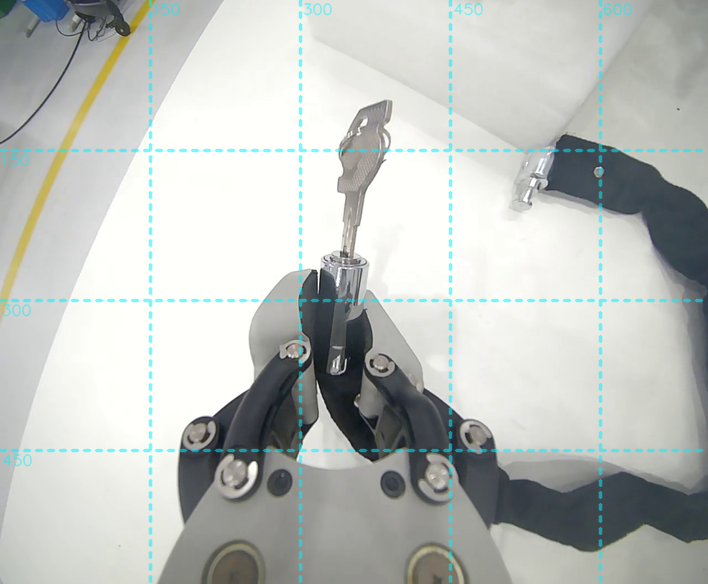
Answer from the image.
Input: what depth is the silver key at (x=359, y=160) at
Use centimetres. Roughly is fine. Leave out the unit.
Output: 10
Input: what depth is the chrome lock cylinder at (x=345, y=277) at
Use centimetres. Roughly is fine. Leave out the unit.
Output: 10
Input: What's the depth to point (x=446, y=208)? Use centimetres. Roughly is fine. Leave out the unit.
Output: 17
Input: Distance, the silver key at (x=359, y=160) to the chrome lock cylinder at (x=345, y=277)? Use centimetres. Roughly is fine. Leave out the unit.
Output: 4
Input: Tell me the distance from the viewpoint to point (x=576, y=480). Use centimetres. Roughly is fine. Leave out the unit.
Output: 13
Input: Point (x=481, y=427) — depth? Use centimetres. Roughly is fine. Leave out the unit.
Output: 7
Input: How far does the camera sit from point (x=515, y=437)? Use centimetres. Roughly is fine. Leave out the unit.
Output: 14
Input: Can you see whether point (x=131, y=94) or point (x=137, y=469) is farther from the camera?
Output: point (x=131, y=94)
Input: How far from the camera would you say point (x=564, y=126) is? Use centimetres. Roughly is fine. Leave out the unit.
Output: 13
